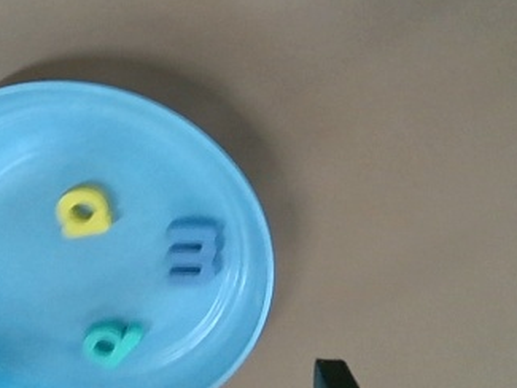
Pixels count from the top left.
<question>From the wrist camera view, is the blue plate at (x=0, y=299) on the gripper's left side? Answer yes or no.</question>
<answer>Yes.</answer>
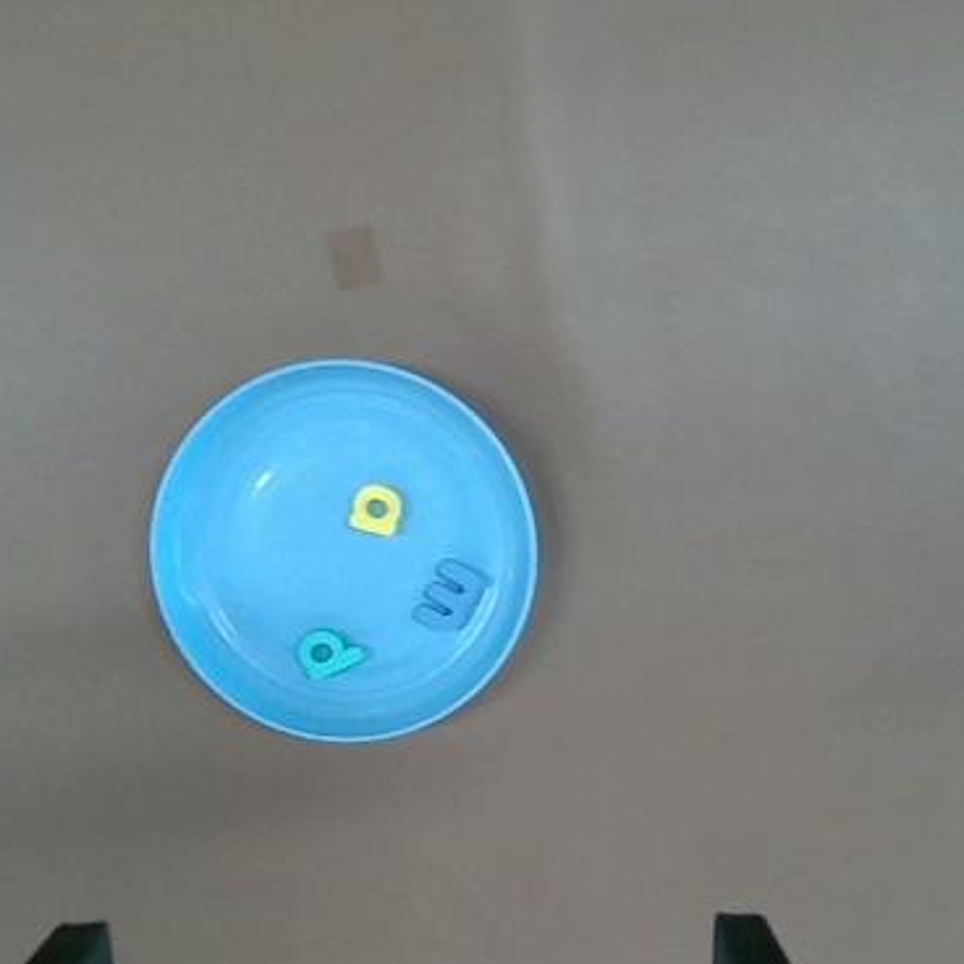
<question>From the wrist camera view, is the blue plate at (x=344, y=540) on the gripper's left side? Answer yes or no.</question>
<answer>Yes.</answer>
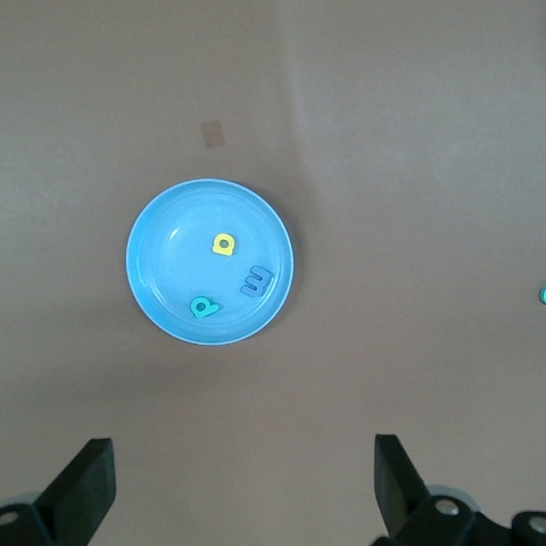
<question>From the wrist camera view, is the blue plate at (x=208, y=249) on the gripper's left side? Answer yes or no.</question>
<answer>Yes.</answer>
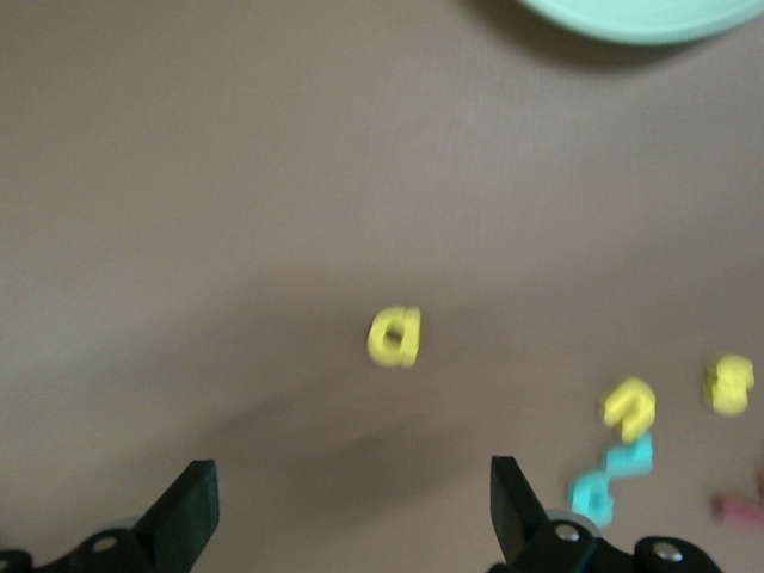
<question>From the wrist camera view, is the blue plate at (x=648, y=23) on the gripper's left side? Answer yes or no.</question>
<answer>No.</answer>
